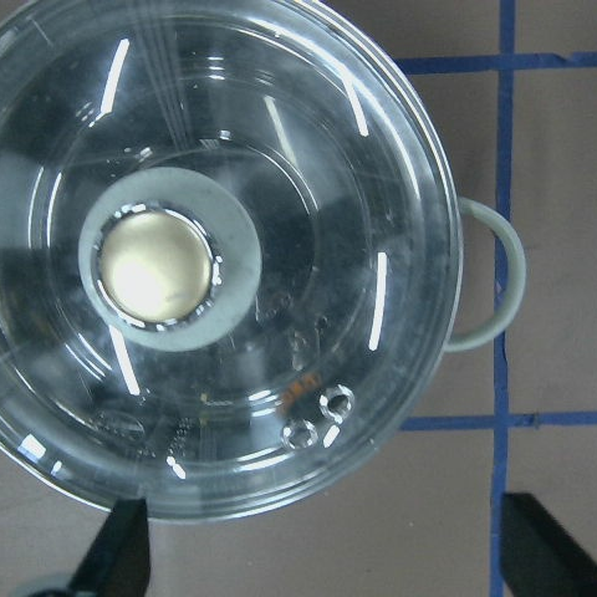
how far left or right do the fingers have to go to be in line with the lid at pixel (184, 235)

Left 4.2 cm

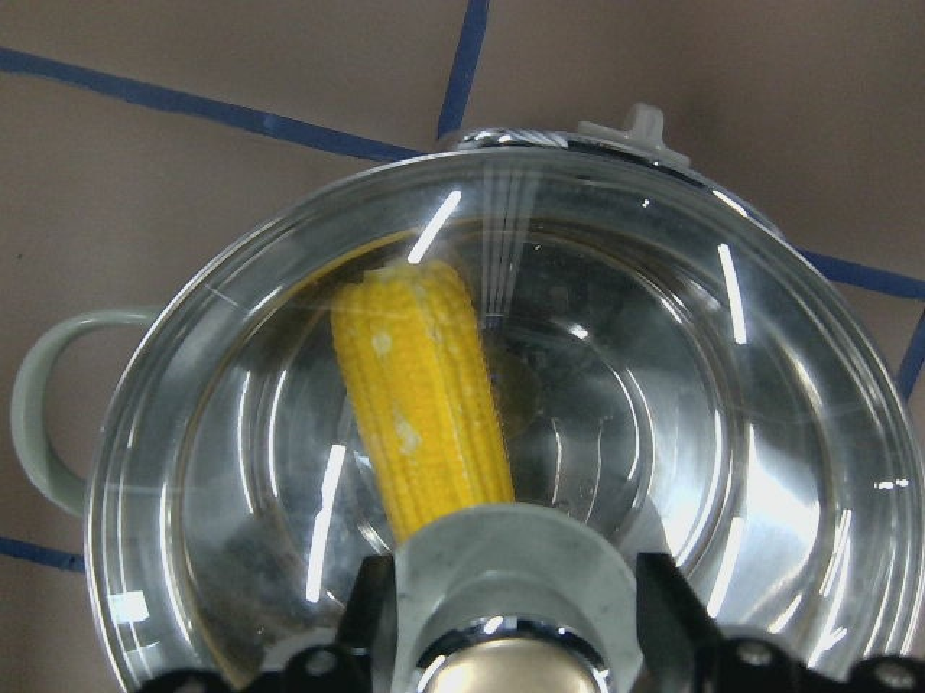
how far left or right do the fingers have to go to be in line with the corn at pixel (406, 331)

Left 3.2 cm

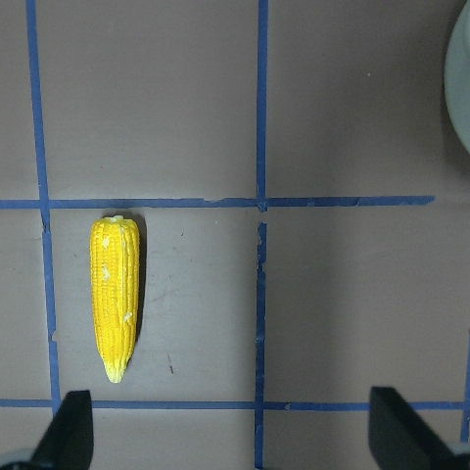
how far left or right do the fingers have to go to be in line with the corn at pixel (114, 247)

Left 9.5 cm

